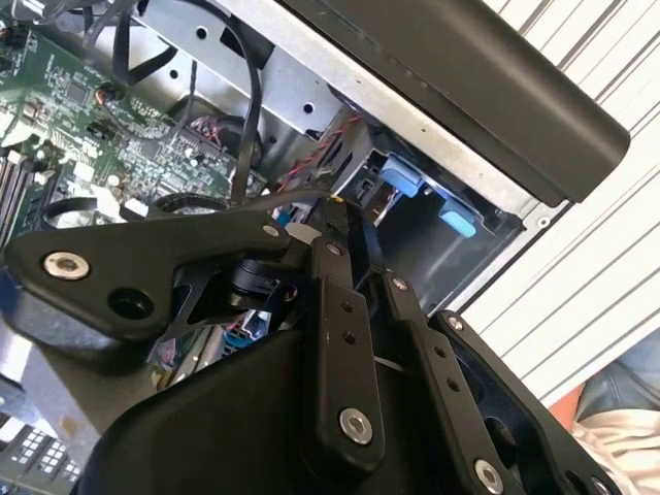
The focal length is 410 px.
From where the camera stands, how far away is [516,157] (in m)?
0.146

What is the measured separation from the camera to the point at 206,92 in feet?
0.953

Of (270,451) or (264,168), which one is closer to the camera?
(270,451)

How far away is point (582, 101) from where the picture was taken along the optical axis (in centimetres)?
14.2

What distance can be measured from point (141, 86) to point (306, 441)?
297mm

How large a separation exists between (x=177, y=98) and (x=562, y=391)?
18.38 inches

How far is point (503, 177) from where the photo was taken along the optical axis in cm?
15.0

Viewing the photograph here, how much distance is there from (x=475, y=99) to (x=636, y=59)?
0.782 feet

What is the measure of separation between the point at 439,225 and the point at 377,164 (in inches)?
3.23

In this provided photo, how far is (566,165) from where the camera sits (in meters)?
0.146

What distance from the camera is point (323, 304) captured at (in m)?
0.088

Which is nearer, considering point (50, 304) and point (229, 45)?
point (50, 304)

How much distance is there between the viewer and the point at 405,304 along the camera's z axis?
116 mm

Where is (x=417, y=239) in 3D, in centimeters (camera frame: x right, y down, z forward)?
(5.4, -0.4, 24.9)

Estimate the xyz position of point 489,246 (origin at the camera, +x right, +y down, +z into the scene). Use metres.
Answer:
(0.071, 0.000, 0.180)

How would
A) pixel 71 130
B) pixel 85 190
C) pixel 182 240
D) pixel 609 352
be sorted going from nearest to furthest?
pixel 182 240 → pixel 71 130 → pixel 85 190 → pixel 609 352

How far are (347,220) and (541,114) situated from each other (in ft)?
0.250

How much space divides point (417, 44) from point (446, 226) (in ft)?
0.392

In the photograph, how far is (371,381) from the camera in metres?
0.076

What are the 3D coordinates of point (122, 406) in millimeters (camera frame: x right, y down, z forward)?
(-32, 25, 63)

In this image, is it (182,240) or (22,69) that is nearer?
(182,240)

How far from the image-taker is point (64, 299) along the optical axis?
0.202ft

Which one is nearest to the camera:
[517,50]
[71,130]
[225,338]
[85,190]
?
[517,50]
